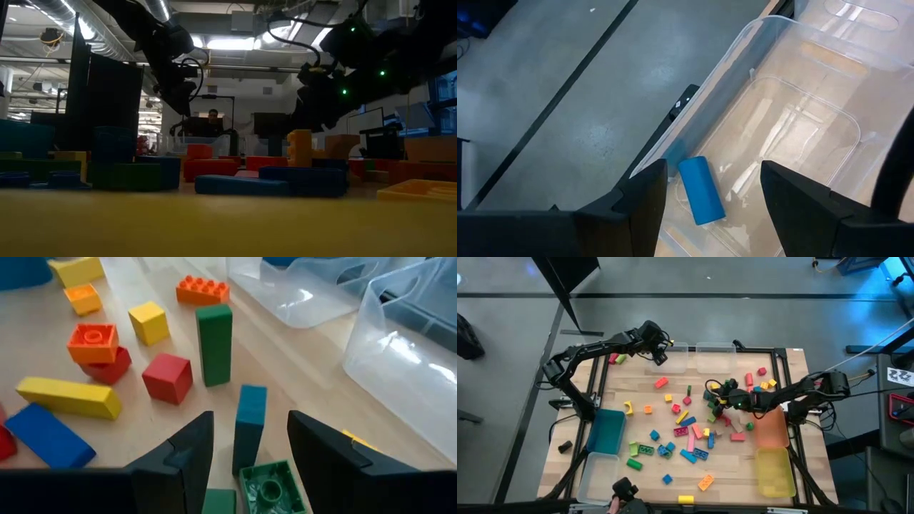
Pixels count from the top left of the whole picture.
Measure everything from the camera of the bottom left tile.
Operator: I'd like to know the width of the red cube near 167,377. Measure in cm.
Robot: 4.3 cm.
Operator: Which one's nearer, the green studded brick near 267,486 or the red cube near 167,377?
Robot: The green studded brick.
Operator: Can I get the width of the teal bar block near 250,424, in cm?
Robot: 1.3 cm.
